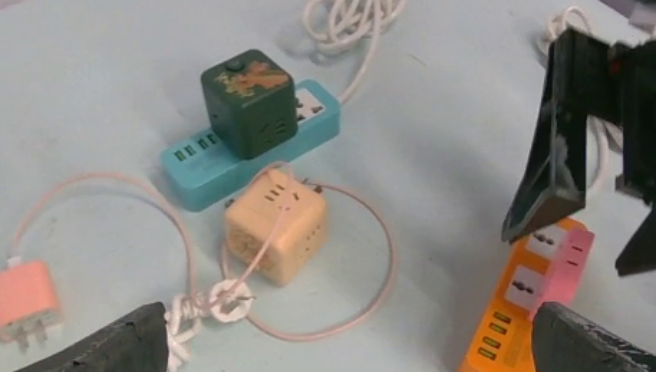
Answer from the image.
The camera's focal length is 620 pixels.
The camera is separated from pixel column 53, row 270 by 47.5 cm.
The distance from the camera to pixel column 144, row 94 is 59.4 cm.
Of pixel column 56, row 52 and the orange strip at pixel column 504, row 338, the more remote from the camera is pixel column 56, row 52.
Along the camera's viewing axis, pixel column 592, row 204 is 53.4 cm out.
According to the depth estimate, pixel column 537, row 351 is 14.0 cm from the camera.
